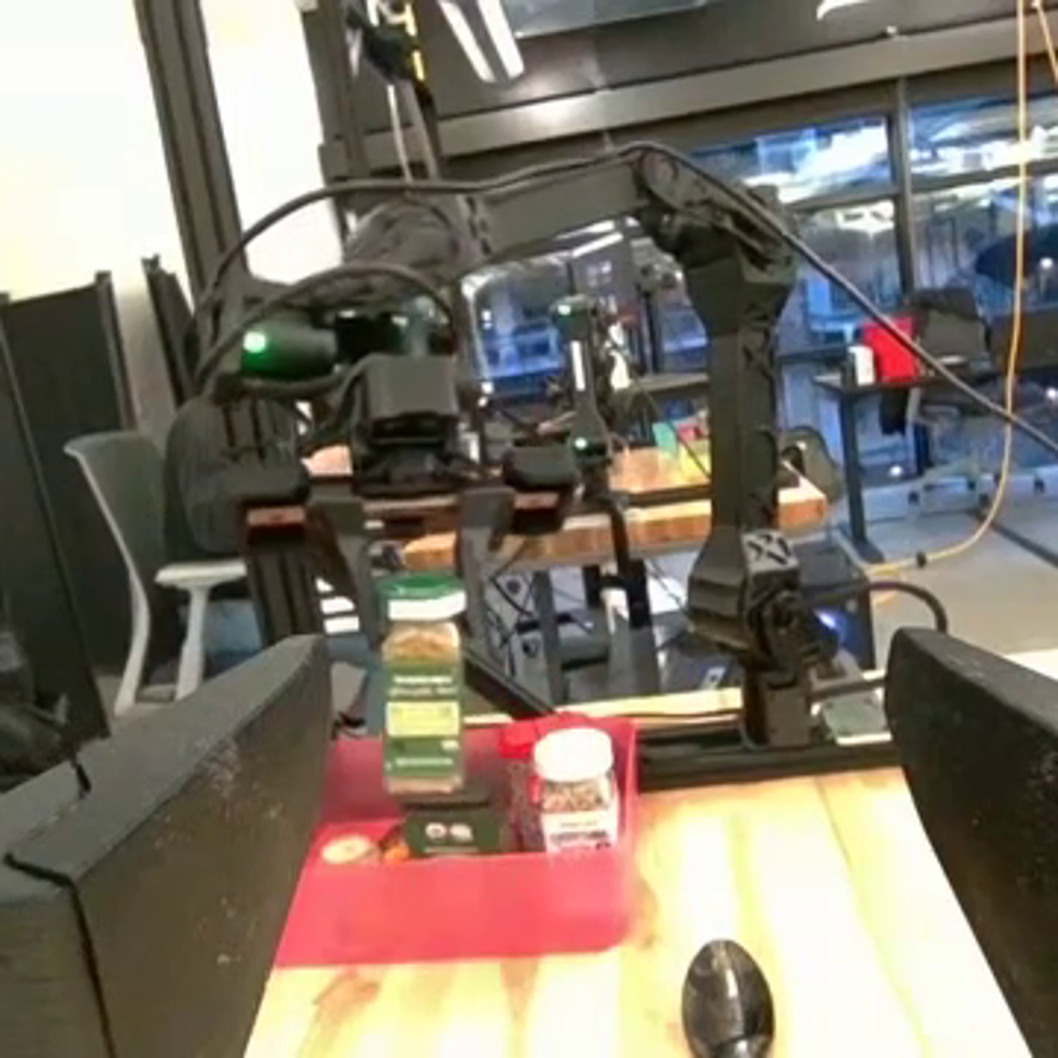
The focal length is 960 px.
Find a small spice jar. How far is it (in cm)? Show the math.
Position in the image: (568, 792)
Endpoints: (570, 727), (582, 847)
Size in the image = sqrt((582 - 570)^2 + (847 - 727)^2) = 121 px
Physical size ≈ 6.9 cm
Depth = focal length * physical size / size in the image = 960 * 6.9 / 121 = 54.7 cm
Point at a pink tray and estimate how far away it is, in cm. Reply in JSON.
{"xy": [489, 880], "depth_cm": 53.4}
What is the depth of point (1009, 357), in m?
4.350
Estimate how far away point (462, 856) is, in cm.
57.4
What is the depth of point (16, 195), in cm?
367.8
